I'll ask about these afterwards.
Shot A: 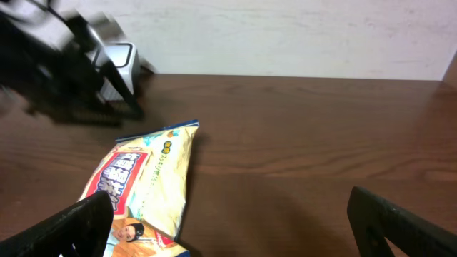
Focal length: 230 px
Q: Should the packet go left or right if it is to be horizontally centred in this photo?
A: Right
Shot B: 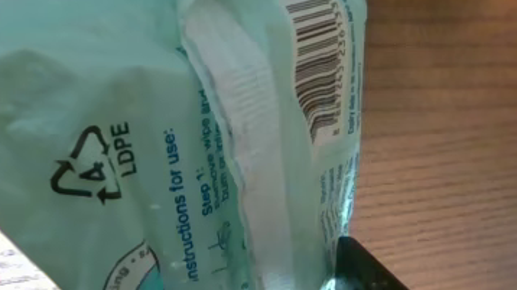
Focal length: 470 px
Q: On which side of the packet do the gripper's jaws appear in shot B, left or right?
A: Right
